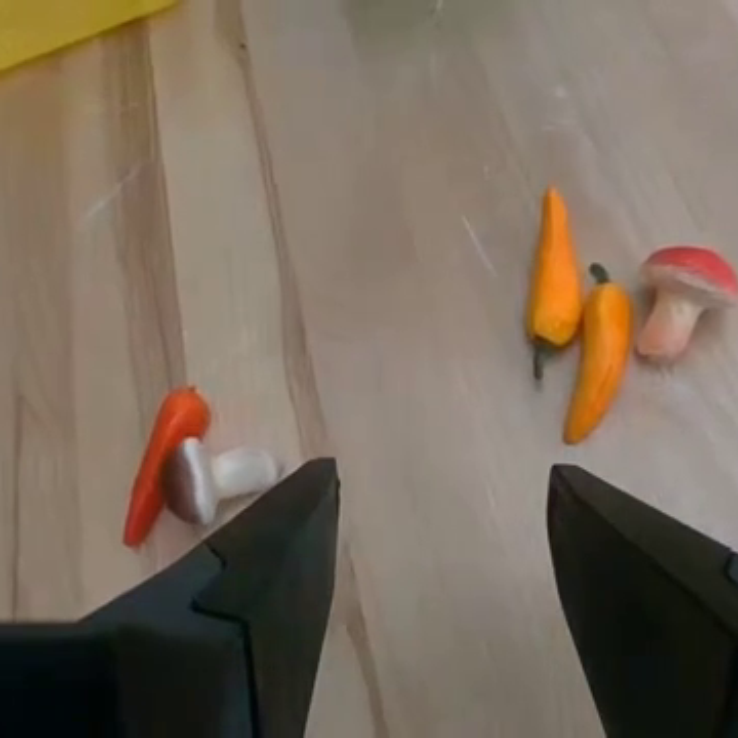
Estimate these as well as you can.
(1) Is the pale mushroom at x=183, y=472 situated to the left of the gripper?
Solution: yes
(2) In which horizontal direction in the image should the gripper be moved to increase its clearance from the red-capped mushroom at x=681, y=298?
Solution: left
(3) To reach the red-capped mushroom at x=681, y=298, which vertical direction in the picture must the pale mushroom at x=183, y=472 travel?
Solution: up
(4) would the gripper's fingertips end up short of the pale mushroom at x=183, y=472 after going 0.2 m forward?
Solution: no
